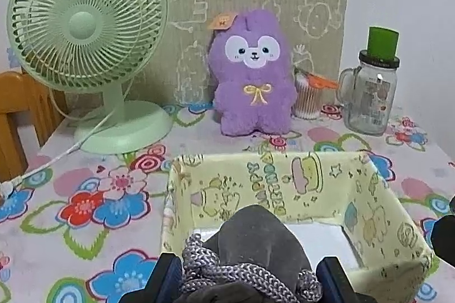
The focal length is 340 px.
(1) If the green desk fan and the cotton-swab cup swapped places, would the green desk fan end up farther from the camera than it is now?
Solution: yes
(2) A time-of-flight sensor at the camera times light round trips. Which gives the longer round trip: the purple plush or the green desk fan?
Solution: the purple plush
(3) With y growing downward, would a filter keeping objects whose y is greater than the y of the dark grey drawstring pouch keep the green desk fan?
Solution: no
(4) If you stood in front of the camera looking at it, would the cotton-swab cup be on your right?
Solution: no
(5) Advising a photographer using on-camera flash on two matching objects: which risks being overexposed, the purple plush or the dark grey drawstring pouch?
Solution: the dark grey drawstring pouch
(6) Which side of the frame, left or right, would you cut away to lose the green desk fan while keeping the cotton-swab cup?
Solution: left
